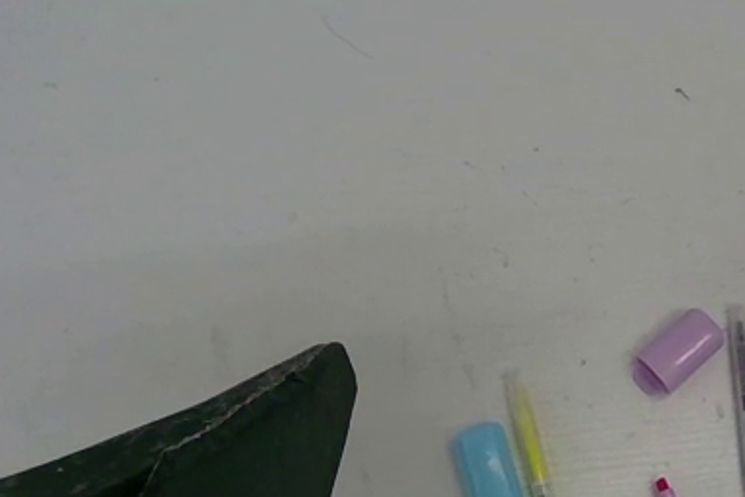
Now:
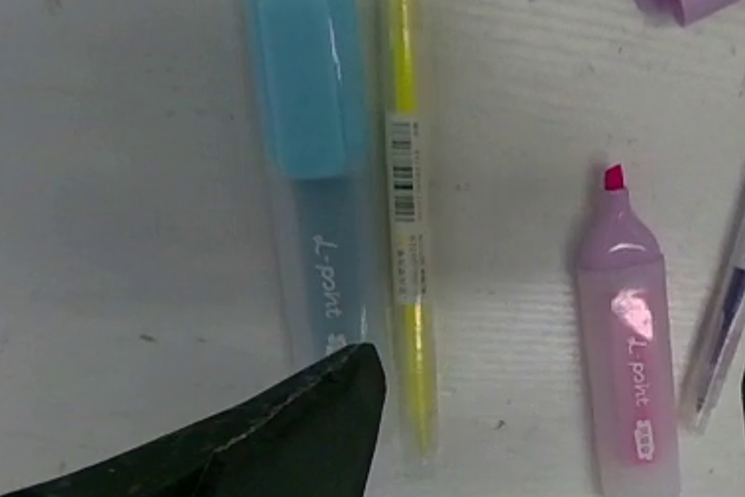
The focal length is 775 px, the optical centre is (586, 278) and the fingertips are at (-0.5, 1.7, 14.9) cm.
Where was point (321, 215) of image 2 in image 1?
out of view
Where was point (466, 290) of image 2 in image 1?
out of view
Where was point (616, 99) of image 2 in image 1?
[649, 443]
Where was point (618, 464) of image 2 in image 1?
out of view
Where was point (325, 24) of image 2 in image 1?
[493, 446]
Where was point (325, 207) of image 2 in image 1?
out of view
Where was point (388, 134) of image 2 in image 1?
[534, 494]
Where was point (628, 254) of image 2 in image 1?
out of view
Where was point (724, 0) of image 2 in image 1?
[686, 376]
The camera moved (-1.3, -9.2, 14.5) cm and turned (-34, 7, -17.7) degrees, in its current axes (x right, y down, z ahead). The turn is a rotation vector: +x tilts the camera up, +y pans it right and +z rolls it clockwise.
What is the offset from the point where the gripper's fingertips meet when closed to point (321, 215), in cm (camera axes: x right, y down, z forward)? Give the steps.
Same point in image 1: out of view, so can't triangulate
Depth by eye ≈ 18.4 cm
Right of the camera = (x - centre x) · depth / focal length = (321 - 586) · 18.4 / 775 = -6.3 cm
Down from the camera = (y - centre y) · depth / focal length = (215 - 278) · 18.4 / 775 = -1.5 cm
From the fingertips = (right, down, depth) - fingertips = (-6.3, -1.5, 18.4) - (-0.5, 1.7, 14.9) = (-5.8, -3.2, 3.5) cm
Is that point where the fingertips would close? no
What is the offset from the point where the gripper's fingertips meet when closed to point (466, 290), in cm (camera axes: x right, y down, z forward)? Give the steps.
Same point in image 1: out of view, so can't triangulate
Depth by eye ≈ 20.9 cm
Right of the camera = (x - centre x) · depth / focal length = (466 - 586) · 20.9 / 775 = -3.2 cm
Down from the camera = (y - centre y) · depth / focal length = (290 - 278) · 20.9 / 775 = 0.3 cm
From the fingertips = (right, down, depth) - fingertips = (-3.2, 0.3, 20.9) - (-0.5, 1.7, 14.9) = (-2.7, -1.4, 6.0) cm
Is that point where the fingertips would close? no
